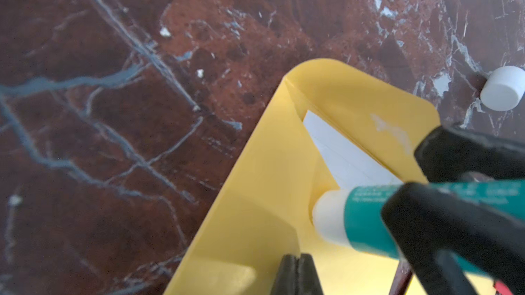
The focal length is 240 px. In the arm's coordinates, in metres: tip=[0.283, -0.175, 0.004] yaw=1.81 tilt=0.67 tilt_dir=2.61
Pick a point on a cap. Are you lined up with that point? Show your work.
Cap: pixel (504, 90)
Spot straight below the gripper: (290, 260)
Error right in the picture ≈ 0.166 m
Error up in the picture ≈ 0.079 m
Picture right, in the arm's axes = (cos(yaw), sin(yaw)) = (cos(1.81), sin(1.81)) = (-0.237, 0.972)
Picture up, in the arm's axes = (-sin(yaw), cos(yaw)) = (-0.972, -0.237)
Move = error right × picture right + error up × picture up = 0.166 × (-0.237, 0.972) + 0.079 × (-0.972, -0.237) = (-0.116, 0.143) m
Goal = tip + move = (0.283, -0.175) + (-0.116, 0.143) = (0.167, -0.032) m
Length of the move = √((-0.116)² + 0.143²) = 0.184 m
Lined up (within 0.02 m)? 0.184 ≥ 0.02, so no
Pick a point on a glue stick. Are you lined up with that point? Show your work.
Glue stick: pixel (365, 216)
Spot straight below the gripper: (290, 260)
Error right in the picture ≈ 0.013 m
Error up in the picture ≈ 0.024 m
Picture right, in the arm's axes = (cos(yaw), sin(yaw)) = (cos(1.81), sin(1.81)) = (-0.237, 0.972)
Picture up, in the arm's axes = (-sin(yaw), cos(yaw)) = (-0.972, -0.237)
Move = error right × picture right + error up × picture up = 0.013 × (-0.237, 0.972) + 0.024 × (-0.972, -0.237) = (-0.026, 0.007) m
Goal = tip + move = (0.283, -0.175) + (-0.026, 0.007) = (0.257, -0.168) m
Length of the move = √((-0.026)² + 0.007²) = 0.027 m
Lined up (within 0.02 m)? 0.027 ≥ 0.02, so no
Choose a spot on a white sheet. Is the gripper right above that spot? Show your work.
White sheet: pixel (340, 150)
Spot straight below the gripper: (290, 260)
Error right in the picture ≈ 0.028 m
Error up in the picture ≈ 0.043 m
Picture right, in the arm's axes = (cos(yaw), sin(yaw)) = (cos(1.81), sin(1.81)) = (-0.237, 0.972)
Picture up, in the arm's axes = (-sin(yaw), cos(yaw)) = (-0.972, -0.237)
Move = error right × picture right + error up × picture up = 0.028 × (-0.237, 0.972) + 0.043 × (-0.972, -0.237) = (-0.048, 0.017) m
Goal = tip + move = (0.283, -0.175) + (-0.048, 0.017) = (0.235, -0.158) m
Length of the move = √((-0.048)² + 0.017²) = 0.051 m
Lined up (within 0.02 m)? 0.051 ≥ 0.02, so no
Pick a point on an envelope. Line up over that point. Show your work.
Envelope: pixel (253, 186)
Spot straight below the gripper: (290, 260)
Error right in the picture ≈ -0.016 m
Error up in the picture ≈ 0.031 m
Picture right, in the arm's axes = (cos(yaw), sin(yaw)) = (cos(1.81), sin(1.81)) = (-0.237, 0.972)
Picture up, in the arm's axes = (-sin(yaw), cos(yaw)) = (-0.972, -0.237)
Move = error right × picture right + error up × picture up = -0.016 × (-0.237, 0.972) + 0.031 × (-0.972, -0.237) = (-0.026, -0.023) m
Goal = tip + move = (0.283, -0.175) + (-0.026, -0.023) = (0.257, -0.198) m
Length of the move = √((-0.026)² + (-0.023)²) = 0.035 m
Lined up before moving (within 0.02 m)? 0.035 ≥ 0.02, so no
